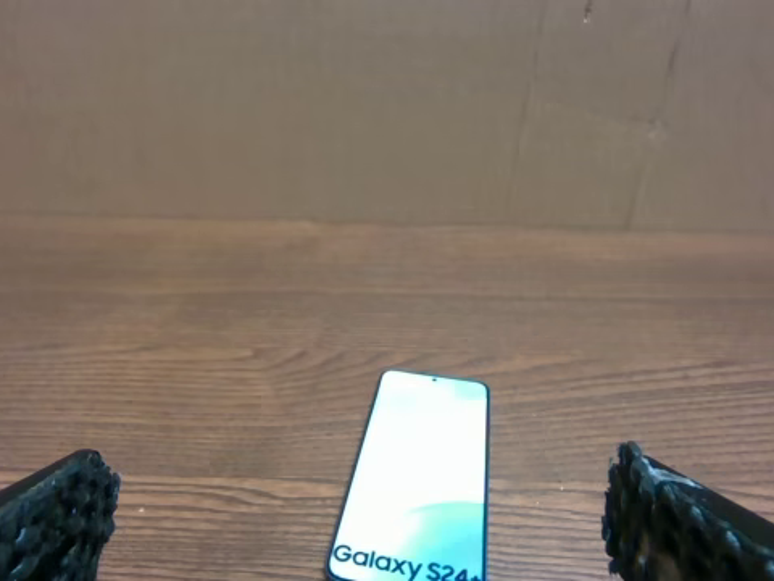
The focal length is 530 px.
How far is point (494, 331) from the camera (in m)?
0.431
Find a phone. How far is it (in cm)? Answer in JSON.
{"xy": [408, 538], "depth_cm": 25.8}
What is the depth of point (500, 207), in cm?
61.3
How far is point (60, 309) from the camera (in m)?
0.447
